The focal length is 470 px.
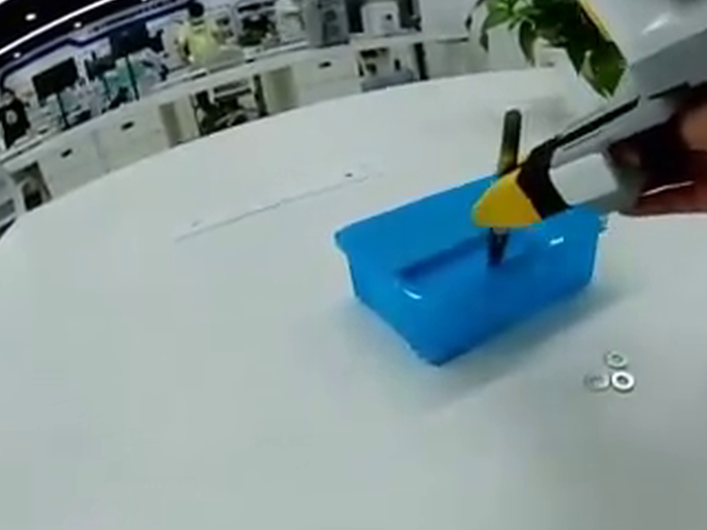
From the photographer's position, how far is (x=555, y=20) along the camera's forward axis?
0.602 metres

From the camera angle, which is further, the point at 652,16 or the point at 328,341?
the point at 328,341

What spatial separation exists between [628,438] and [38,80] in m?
5.780

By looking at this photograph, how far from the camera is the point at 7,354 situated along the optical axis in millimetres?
394

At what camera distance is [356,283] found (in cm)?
34.1

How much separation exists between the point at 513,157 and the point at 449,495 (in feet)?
0.590

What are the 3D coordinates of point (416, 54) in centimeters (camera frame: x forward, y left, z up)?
(363.2, -50.6, 179.7)

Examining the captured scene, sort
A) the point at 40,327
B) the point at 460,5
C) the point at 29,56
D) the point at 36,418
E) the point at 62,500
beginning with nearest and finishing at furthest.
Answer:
1. the point at 62,500
2. the point at 36,418
3. the point at 40,327
4. the point at 460,5
5. the point at 29,56

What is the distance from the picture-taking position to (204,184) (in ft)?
2.282

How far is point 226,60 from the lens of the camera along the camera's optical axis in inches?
176.60

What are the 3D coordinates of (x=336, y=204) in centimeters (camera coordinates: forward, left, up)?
(52.1, 1.9, 6.8)

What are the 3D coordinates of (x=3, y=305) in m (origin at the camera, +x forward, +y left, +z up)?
(0.502, 0.478, -0.039)

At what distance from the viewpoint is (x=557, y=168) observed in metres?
0.195

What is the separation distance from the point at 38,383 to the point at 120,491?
182mm

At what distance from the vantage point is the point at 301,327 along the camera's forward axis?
34.0 centimetres

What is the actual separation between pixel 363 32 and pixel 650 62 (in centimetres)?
359.6

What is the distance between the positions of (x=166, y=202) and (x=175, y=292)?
0.963 ft

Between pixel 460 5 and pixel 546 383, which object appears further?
pixel 460 5

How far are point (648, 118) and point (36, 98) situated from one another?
578.9cm

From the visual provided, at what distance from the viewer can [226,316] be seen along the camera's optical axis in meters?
0.369

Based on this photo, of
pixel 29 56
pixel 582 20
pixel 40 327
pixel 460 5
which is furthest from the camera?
pixel 29 56

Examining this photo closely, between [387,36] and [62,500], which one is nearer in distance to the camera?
[62,500]

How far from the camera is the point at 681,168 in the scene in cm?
18.8
